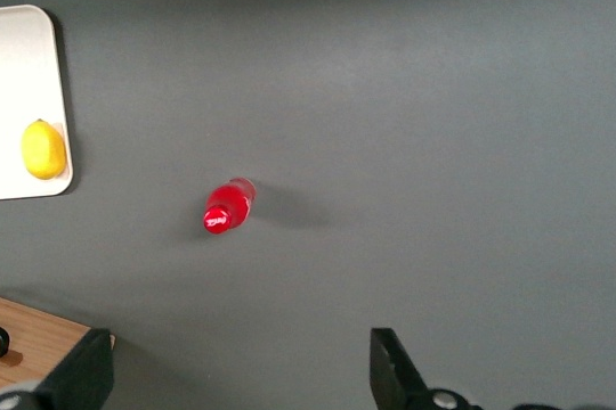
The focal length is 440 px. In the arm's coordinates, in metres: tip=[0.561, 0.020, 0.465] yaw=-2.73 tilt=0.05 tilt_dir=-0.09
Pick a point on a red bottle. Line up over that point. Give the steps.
Red bottle: pixel (229, 202)
Where the gripper would land: (273, 187)
Offset right in the image: about -0.045 m
Offset up in the image: about 0.002 m
Image right, in the arm's axes = (cos(yaw), sin(yaw)) = (cos(-2.73), sin(-2.73)) = (-0.916, -0.400)
Image up, in the arm's axes = (-sin(yaw), cos(yaw)) = (0.400, -0.916)
Move = offset right * image right + offset up * image up = -0.045 * (-0.916, -0.400) + 0.002 * (0.400, -0.916) = (0.042, 0.016) m
Goal = tip + move = (0.561, 0.020) + (0.042, 0.016) = (0.603, 0.036) m
Length of the move = sqrt(0.042^2 + 0.016^2) = 0.045 m
Lined up before moving (within 0.02 m)? 0.045 >= 0.02, so no
